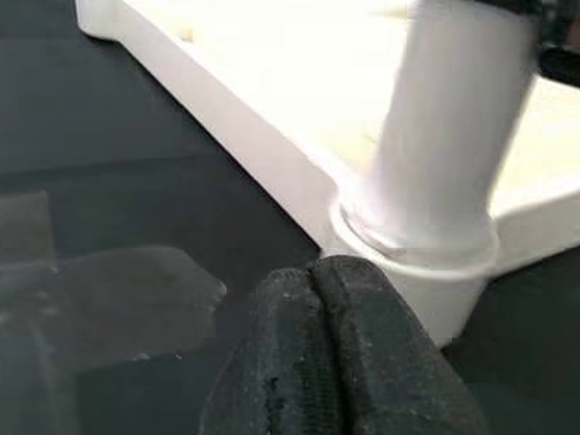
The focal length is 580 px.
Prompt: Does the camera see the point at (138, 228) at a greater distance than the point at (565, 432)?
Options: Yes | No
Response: Yes

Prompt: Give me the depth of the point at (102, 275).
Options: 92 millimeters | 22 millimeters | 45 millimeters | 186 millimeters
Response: 186 millimeters

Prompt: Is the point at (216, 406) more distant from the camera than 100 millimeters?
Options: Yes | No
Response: No

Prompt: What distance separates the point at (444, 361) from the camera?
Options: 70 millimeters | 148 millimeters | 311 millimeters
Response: 70 millimeters

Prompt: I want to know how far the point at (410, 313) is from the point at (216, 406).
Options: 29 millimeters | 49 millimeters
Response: 29 millimeters

